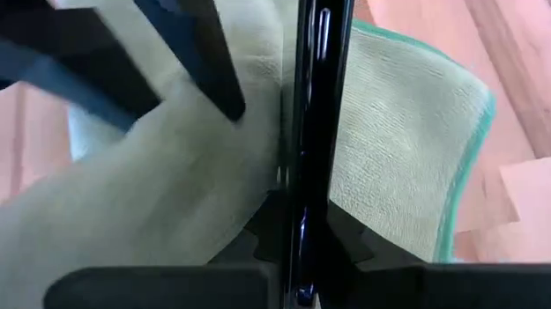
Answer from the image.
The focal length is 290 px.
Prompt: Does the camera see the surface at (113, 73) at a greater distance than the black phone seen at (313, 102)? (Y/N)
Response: Y

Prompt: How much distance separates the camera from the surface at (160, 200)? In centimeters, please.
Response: I'd estimate 13.5 centimeters.

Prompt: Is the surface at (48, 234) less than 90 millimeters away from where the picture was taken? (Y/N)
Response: N

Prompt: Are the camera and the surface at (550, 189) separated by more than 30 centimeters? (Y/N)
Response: N

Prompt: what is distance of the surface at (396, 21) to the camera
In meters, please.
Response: It's about 0.187 meters away.

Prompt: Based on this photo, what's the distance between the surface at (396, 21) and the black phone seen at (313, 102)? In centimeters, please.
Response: My estimate is 15.4 centimeters.

